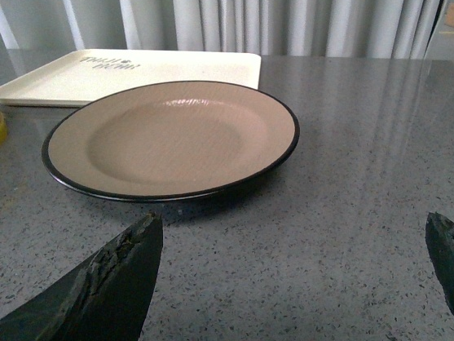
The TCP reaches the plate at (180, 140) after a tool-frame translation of 9 cm left, 9 cm down and 22 cm forward.
